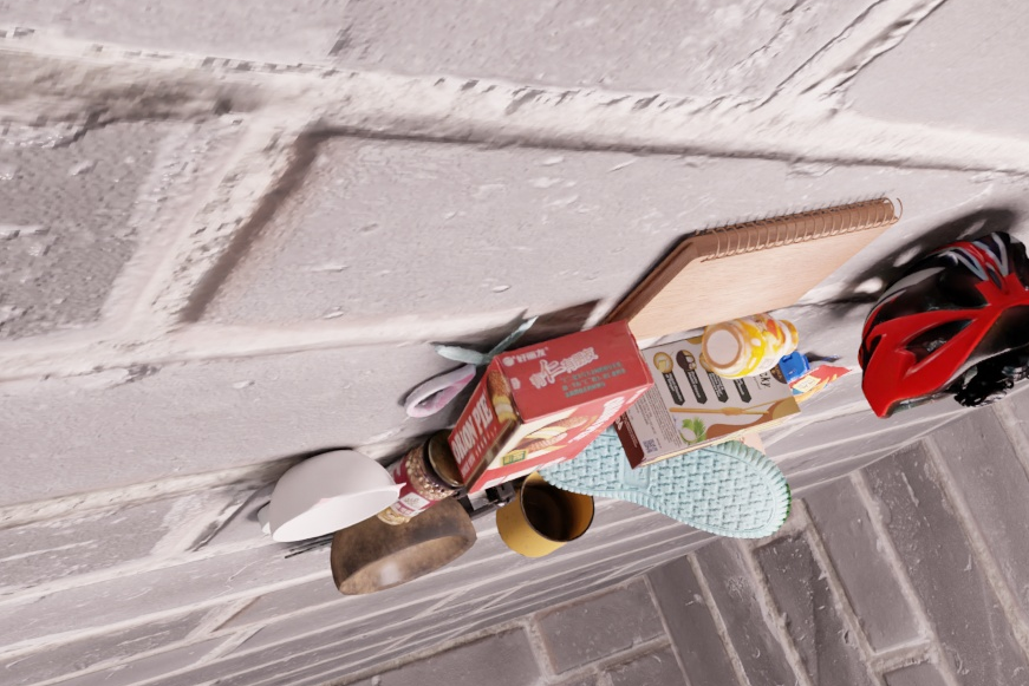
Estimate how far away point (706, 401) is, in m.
1.025
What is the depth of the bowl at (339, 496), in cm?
95.0
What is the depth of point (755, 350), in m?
0.993
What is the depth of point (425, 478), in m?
1.006
